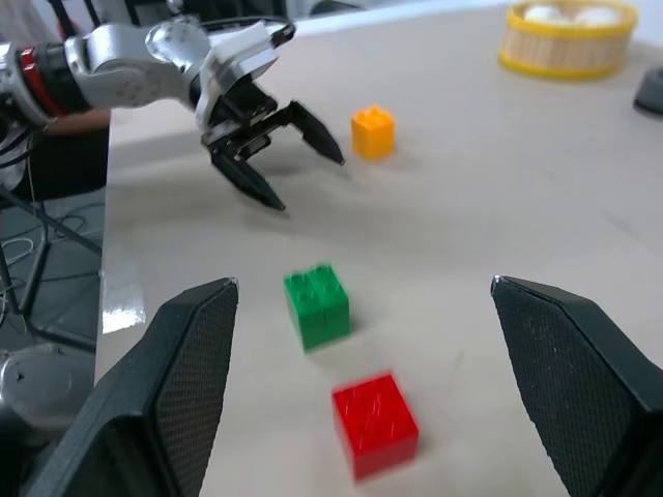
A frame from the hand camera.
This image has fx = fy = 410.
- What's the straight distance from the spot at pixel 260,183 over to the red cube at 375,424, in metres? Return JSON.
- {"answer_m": 0.218}
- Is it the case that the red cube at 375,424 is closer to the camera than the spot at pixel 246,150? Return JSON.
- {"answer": true}
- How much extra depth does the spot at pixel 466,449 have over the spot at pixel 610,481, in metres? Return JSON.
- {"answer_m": 0.132}
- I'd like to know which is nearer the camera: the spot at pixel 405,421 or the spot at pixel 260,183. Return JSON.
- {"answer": "spot at pixel 405,421"}
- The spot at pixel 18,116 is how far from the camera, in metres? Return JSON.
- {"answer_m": 0.344}
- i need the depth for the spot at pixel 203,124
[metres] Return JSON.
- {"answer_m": 0.337}
